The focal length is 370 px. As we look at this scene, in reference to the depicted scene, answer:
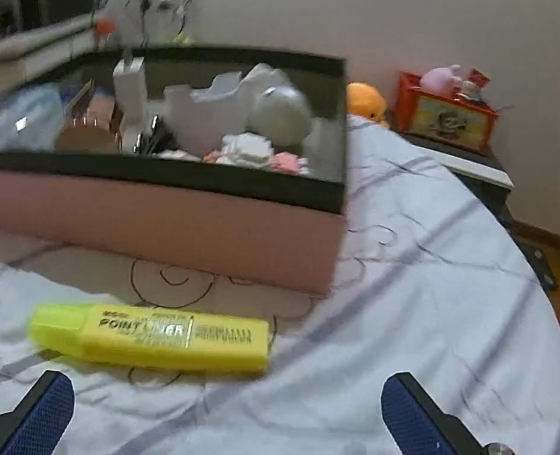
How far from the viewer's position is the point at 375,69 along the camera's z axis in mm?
1185

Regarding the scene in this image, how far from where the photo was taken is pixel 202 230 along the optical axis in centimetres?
15.4

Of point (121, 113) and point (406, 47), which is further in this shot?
point (406, 47)

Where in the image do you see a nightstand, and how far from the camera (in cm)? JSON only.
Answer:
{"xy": [466, 161], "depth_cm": 101.6}

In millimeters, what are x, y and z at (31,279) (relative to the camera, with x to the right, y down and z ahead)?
(-124, 24, 153)

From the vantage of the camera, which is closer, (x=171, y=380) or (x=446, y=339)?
(x=171, y=380)

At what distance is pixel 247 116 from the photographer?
236 mm

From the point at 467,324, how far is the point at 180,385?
13.2 centimetres

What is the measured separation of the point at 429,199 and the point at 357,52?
3.637 ft

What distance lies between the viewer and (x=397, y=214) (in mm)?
217

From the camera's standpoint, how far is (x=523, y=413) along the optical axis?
0.394ft

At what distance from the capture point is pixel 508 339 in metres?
0.151

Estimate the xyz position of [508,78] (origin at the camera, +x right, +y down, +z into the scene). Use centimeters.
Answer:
(85.3, -56.2, 108.5)

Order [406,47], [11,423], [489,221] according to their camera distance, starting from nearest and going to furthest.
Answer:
[11,423] < [489,221] < [406,47]

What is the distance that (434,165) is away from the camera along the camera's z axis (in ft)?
0.911

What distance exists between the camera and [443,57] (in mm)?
1104

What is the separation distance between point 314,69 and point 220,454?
308 millimetres

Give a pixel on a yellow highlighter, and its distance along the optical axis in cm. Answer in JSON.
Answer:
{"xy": [152, 340], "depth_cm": 12.5}

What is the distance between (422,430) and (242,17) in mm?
1324
